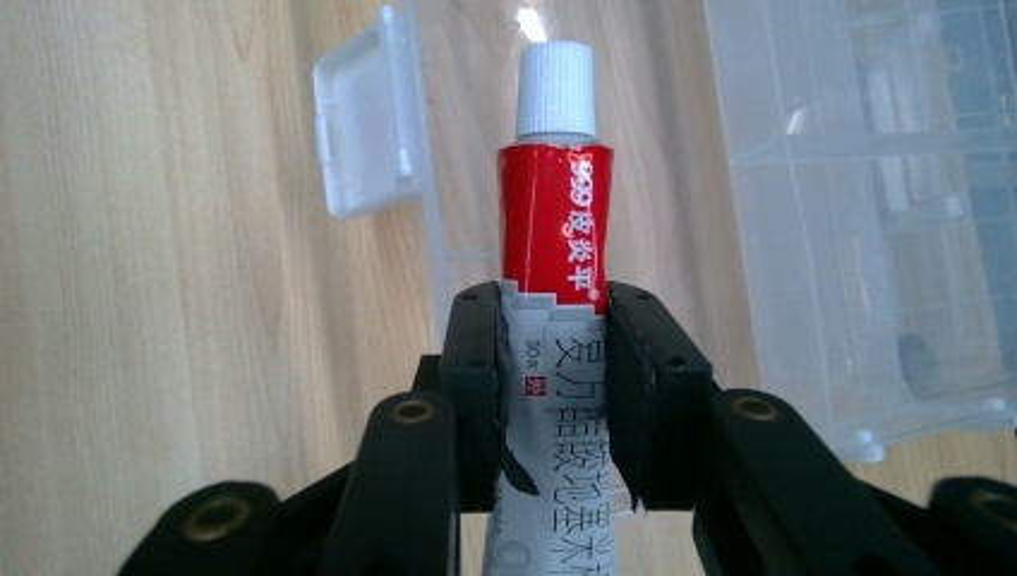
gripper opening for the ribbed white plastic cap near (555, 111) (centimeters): 1.4
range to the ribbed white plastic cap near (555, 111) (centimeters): 9.3
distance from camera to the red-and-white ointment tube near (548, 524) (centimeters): 9.4
